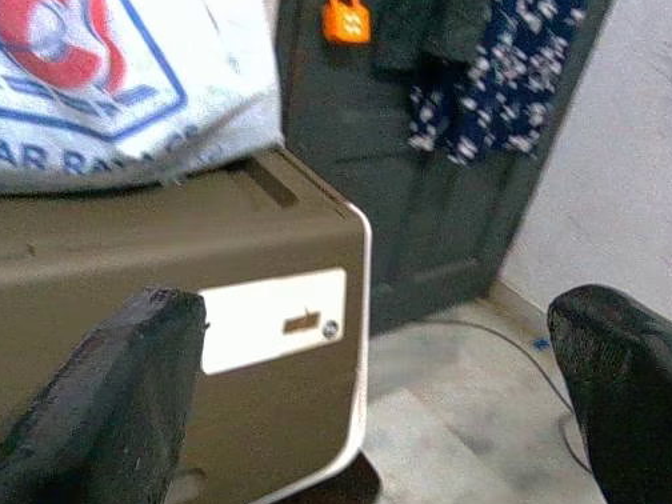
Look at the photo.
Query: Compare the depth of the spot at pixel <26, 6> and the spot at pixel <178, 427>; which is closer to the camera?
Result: the spot at pixel <178, 427>
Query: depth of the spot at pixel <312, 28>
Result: 82 cm
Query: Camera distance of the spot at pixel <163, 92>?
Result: 32 cm
